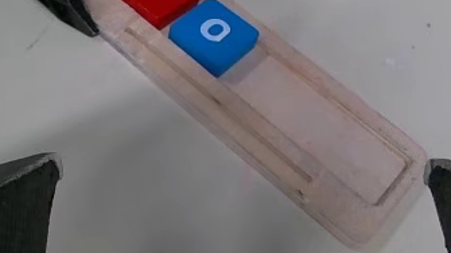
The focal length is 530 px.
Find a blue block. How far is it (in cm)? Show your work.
Pixel: (209, 32)
Edge pixels: (187, 12), (241, 57)
Apparent span = sqrt((241 - 187)^2 + (57 - 12)^2) = 70 px
True span ≈ 3.4 cm
Distance = focal length * true span / apparent span = 530 * 3.4 / 70 = 25.7 cm
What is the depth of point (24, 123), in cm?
21.6
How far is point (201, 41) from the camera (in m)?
0.248
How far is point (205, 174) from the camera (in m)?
0.217
